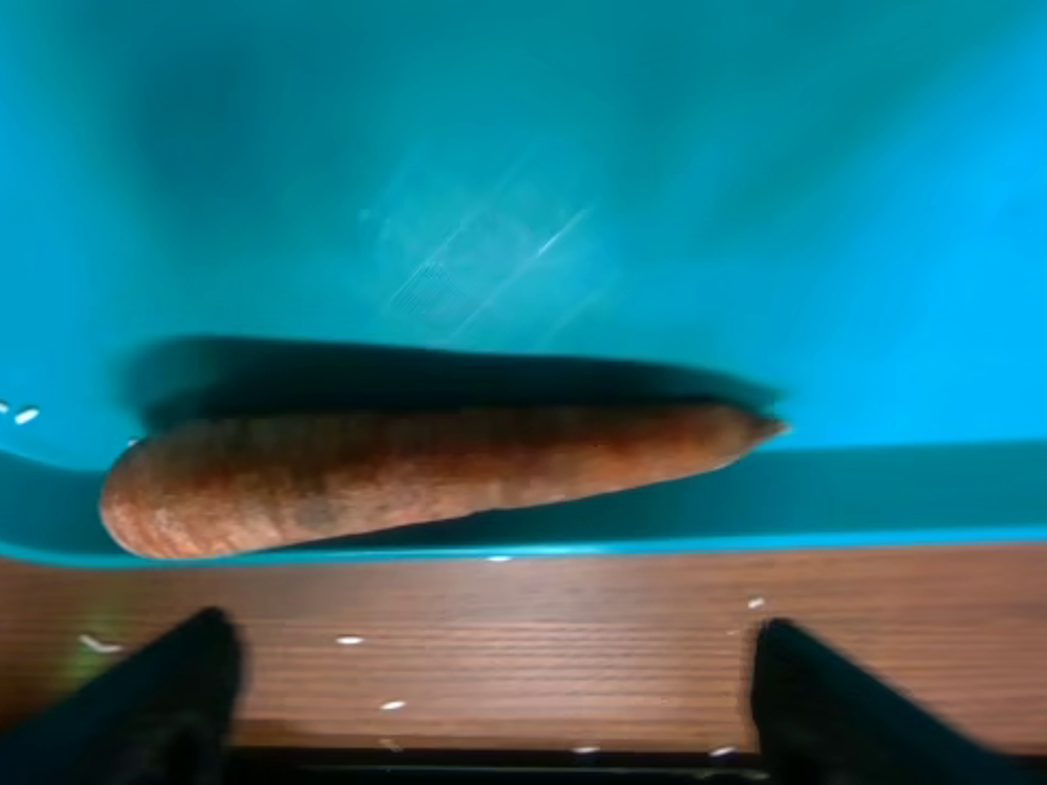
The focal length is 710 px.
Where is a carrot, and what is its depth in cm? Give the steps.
Position in the image: (236, 487)
Edges: (102, 498), (769, 438)
Span in pixels = sqrt((769 - 102)**2 + (498 - 438)**2) = 670 px
Physical span ~ 12.3 cm
Depth = focal length * physical span / span in pixels = 710 * 12.3 / 670 = 13.0 cm
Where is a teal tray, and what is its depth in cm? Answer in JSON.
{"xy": [823, 208], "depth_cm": 11.2}
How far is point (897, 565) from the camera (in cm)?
17.8
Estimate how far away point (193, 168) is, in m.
0.109
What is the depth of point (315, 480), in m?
0.125
